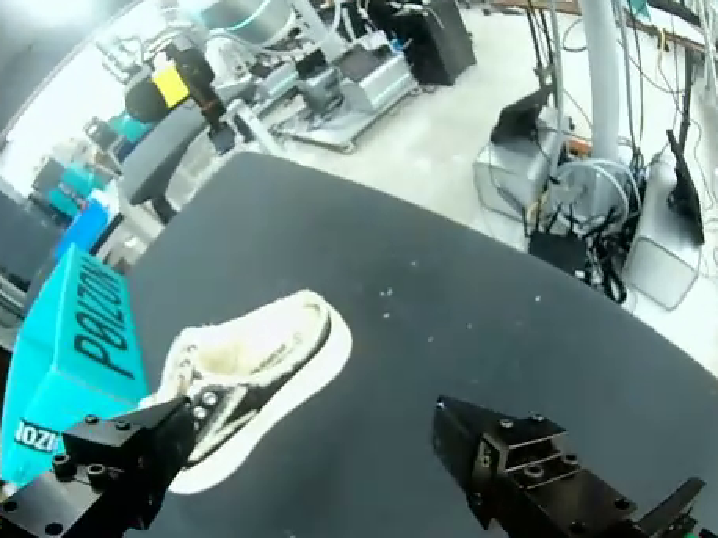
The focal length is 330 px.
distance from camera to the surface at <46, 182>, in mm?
Around 1132 mm
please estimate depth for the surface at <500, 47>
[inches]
Around 78.5 in
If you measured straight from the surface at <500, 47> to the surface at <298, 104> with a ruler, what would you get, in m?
Around 1.771 m
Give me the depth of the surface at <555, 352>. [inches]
Around 8.7 in
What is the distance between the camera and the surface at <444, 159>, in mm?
Around 1503 mm
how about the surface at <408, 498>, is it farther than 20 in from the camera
No
